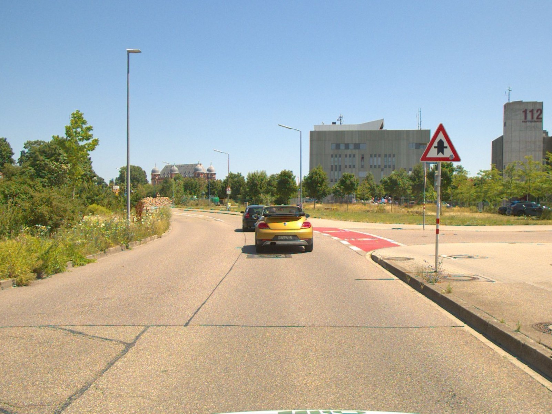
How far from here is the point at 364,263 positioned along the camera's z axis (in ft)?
44.9

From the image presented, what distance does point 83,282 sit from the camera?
36.3 feet

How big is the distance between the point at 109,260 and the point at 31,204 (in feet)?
22.7

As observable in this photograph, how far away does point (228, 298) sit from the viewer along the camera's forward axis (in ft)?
28.9

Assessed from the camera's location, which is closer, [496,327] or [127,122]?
[496,327]

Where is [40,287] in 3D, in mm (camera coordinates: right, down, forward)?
(-4403, 1434, 10550)

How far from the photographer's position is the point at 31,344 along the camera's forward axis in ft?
19.6

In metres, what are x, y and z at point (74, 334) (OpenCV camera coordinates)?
(-2.30, 1.39, 6.44)

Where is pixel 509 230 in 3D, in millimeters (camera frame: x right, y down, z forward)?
(11994, 1186, 28341)

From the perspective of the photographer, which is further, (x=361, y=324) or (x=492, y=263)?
(x=492, y=263)

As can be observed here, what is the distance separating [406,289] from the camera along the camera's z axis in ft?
31.6

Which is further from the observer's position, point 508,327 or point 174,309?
point 174,309

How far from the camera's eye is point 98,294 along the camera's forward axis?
9391 mm

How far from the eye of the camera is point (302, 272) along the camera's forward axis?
12.3 meters

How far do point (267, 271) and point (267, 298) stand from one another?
138 inches

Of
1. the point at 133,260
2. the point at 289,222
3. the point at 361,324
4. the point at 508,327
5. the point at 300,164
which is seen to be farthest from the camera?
the point at 300,164

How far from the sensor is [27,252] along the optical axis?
38.8ft

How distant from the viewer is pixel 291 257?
1529 centimetres

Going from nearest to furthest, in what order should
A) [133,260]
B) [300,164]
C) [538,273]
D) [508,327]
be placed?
[508,327] < [538,273] < [133,260] < [300,164]

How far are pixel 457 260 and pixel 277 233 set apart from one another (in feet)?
18.1

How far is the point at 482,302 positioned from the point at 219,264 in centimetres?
756

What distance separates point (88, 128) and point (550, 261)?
21.5 meters

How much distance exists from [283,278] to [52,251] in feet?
17.9
